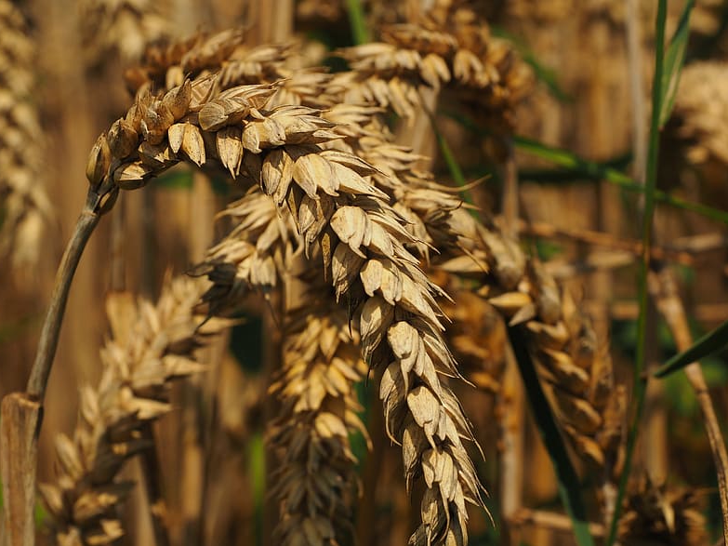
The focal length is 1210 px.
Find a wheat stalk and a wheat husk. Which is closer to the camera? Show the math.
Wheat stalk: pixel (120, 420), depth ≈ 23.1 cm
Wheat husk: pixel (345, 263), depth ≈ 18.1 cm
Comparison: 18.1 < 23.1
Answer: wheat husk
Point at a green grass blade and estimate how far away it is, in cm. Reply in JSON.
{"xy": [556, 457], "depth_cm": 23.7}
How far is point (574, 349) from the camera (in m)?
0.233
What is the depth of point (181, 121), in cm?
19.2
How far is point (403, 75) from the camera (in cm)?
23.7
